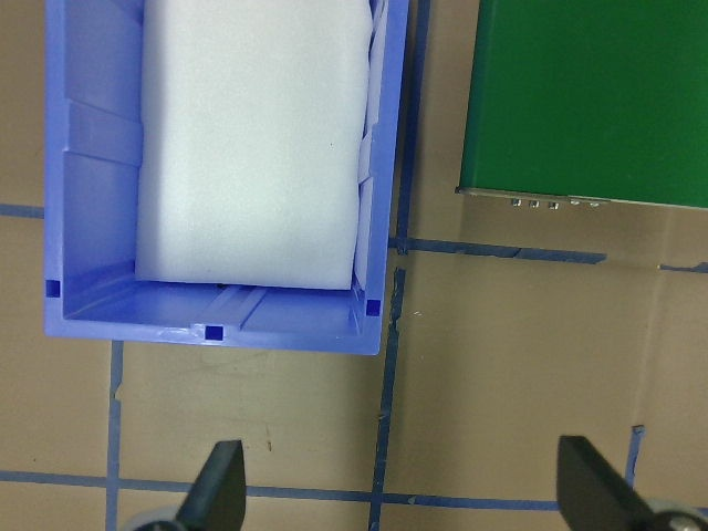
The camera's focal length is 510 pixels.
Query: Give me the depth of the point at (345, 388). In m, please. Return JSON.
Result: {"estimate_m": 0.460}
Query: Please tell me the depth of the point at (491, 397) as seen from the camera. In m, please. Return JSON.
Result: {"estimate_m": 0.466}
Query: What's the distance to the point at (625, 282) from the camera position? In m, please. Return JSON.
Result: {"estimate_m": 0.457}
Query: Given 1 m, is the point at (652, 211) nearer the camera than that? Return JSON.
Result: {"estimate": true}
Query: Please tell me the depth of the point at (476, 222) as seen from the camera. In m, please. Return JSON.
Result: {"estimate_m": 0.445}
Query: Quick check: how far is the point at (636, 480) from the point at (652, 211)? In m, please. Return JSON.
Result: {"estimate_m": 0.253}
Query: distance camera the point at (636, 480)
In m, please. Return JSON.
Result: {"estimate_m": 0.482}
Query: Looking at this photo, what's the depth of the point at (462, 277)? In m, please. Return JSON.
Result: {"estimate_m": 0.451}
